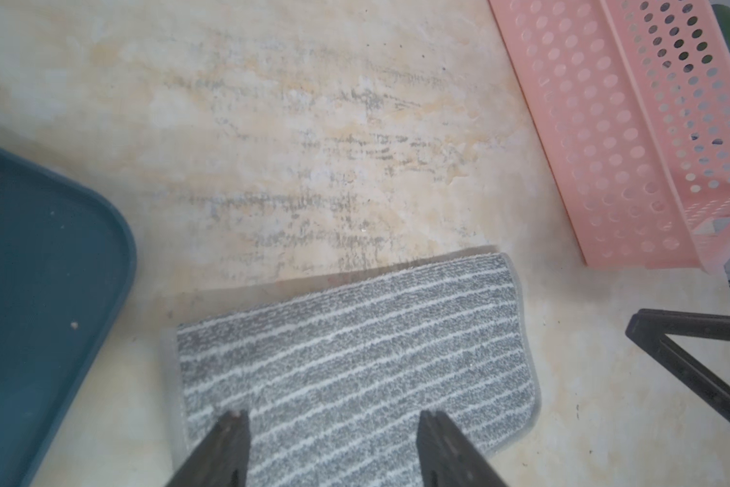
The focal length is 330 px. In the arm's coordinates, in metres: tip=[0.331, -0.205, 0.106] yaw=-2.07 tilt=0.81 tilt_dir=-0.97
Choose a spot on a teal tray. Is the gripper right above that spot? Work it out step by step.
Teal tray: at (0, 280)
Spot straight below the gripper: (248, 365)
Gap right in the picture ≈ -0.109 m
Gap up in the picture ≈ 0.040 m
Picture right, in the arm's axes = (cos(yaw), sin(yaw)) = (cos(-2.07), sin(-2.07)) = (-0.479, -0.878)
Picture up, in the arm's axes = (-sin(yaw), cos(yaw)) = (0.878, -0.479)
Move = gap right · picture right + gap up · picture up = -0.109 · (-0.479, -0.878) + 0.040 · (0.878, -0.479) = (0.087, 0.077) m
Target = tip + move = (0.331, -0.205) + (0.087, 0.077) = (0.418, -0.128) m
Length of the move = √(0.087² + 0.077²) = 0.116 m
Lined up (within 0.02 m)? 0.116 ≥ 0.02, so no
